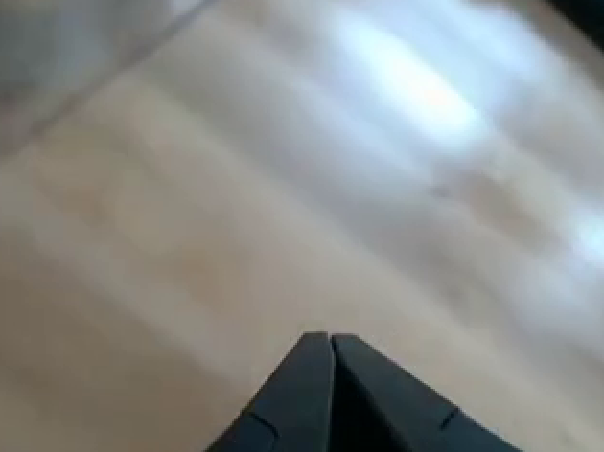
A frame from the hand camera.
Q1. What's the depth of the spot at (56, 374) in this frame? Use cm. Just the number.
A1. 13.1

Q2. Please report the distance between the lens and the spot at (68, 236). Use cm. Just the number.
A2. 14.4

Q3. Compute the depth of the spot at (407, 138) in camera coordinates. Use cm. Just the number.
A3. 21.1

Q4. For the spot at (227, 293) and the spot at (405, 133), which is farther from the camera?
A4. spot at (405, 133)

Q5. Camera distance of the spot at (455, 194)? Use cm. Just the number.
A5. 21.0

Q6. Report the depth value at the spot at (541, 211). Use cm. Just the number.
A6. 22.8

